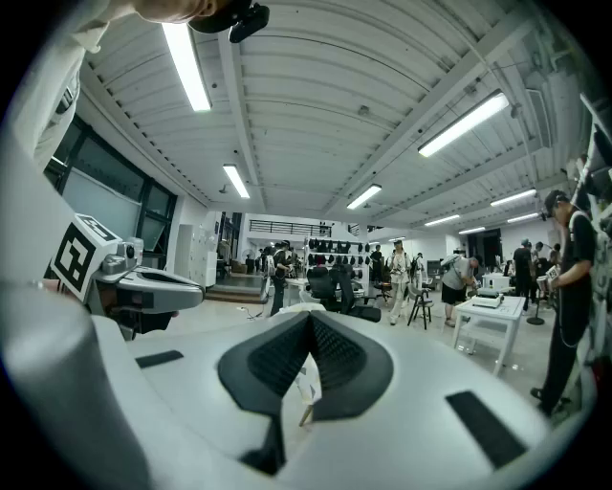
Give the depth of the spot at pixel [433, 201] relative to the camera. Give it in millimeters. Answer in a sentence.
Looking through the camera, the spot at pixel [433, 201] is about 3135 millimeters away.
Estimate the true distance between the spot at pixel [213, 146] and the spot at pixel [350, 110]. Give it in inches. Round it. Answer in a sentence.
The distance separating the spot at pixel [213, 146] and the spot at pixel [350, 110] is roughly 83 inches.
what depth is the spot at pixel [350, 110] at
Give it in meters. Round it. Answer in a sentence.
The spot at pixel [350, 110] lies at roughly 1.30 meters from the camera.
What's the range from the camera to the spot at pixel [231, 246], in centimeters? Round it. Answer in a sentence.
The distance between the lens and the spot at pixel [231, 246] is 502 centimeters.
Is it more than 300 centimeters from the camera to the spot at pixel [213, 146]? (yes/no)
No
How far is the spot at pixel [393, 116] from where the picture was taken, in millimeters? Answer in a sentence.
Measured from the camera, the spot at pixel [393, 116] is 1255 millimeters away.
